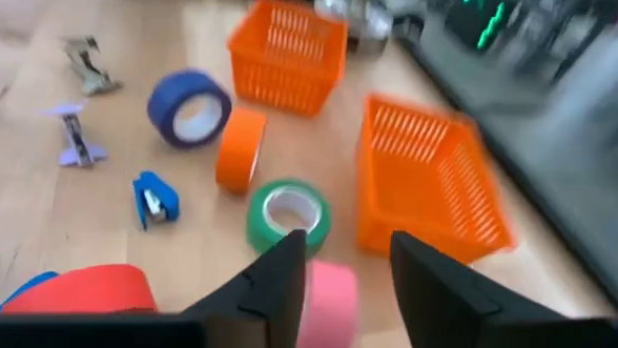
For an arm entering from the left edge of the camera's view, which of the red roll at pixel column 80, row 289 or the green roll at pixel column 288, row 213 is first in line?
The red roll.

Would the centre of the photo get closer to the red roll at pixel column 80, row 289 if the red roll at pixel column 80, row 289 were nudged slightly leftward?
No.

If a grayscale depth render shows close things white and distant things black, which would be whiter, the orange roll at pixel column 241, row 149 or the red roll at pixel column 80, row 289?
The red roll.

Is the sign of range_to(the green roll at pixel column 288, row 213) minus range_to(the red roll at pixel column 80, row 289) negative or positive?
Positive.

From the camera's perspective, should a hand pushing the orange roll at pixel column 241, row 149 sideways toward the gripper start on its left or right side?
Left.

If this photo were converted to a disparity image with closer points shown lighter, which would be lighter, the green roll at pixel column 288, row 213 or the pink tape roll at pixel column 332, row 305?
The pink tape roll.

